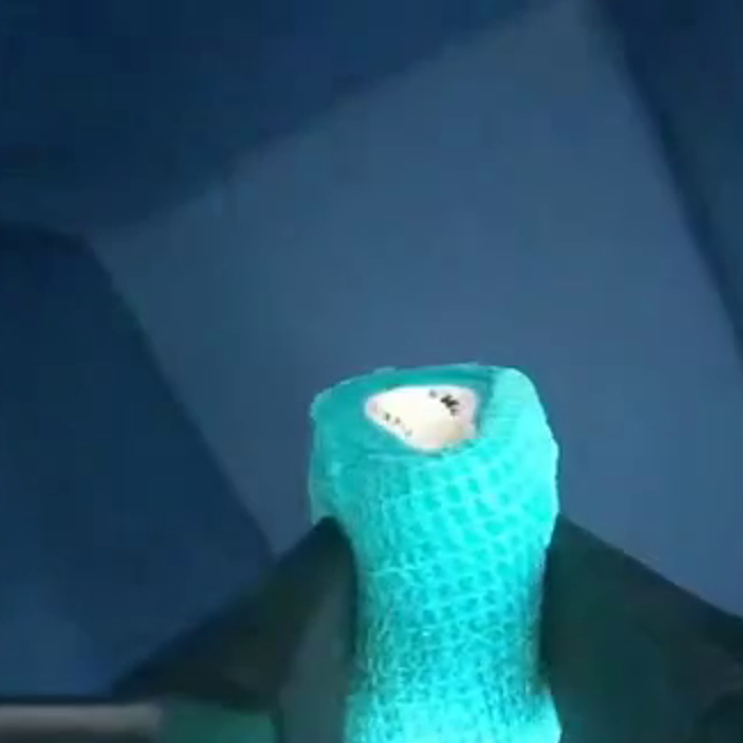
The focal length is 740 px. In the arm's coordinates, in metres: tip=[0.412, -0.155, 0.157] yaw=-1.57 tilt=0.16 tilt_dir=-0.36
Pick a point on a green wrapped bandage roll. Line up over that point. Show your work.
Green wrapped bandage roll: at (437, 597)
Going straight down, the gripper lands at: (442, 542)
Offset right in the picture ≈ -0.004 m
Offset up in the picture ≈ 0.001 m
Picture right, in the arm's axes = (cos(yaw), sin(yaw)) = (cos(-1.57), sin(-1.57)) = (0.001, -1.000)
Picture up, in the arm's axes = (-sin(yaw), cos(yaw)) = (1.000, 0.001)
Move = offset right × picture right + offset up × picture up = -0.004 × (0.001, -1.000) + 0.001 × (1.000, 0.001) = (0.001, 0.004) m
New position = tip + move = (0.412, -0.155) + (0.001, 0.004) = (0.413, -0.151) m
Length of the move = √(0.001² + 0.004²) = 0.004 m
Lined up to begin with (within 0.02 m)? 0.004 < 0.02, so yes
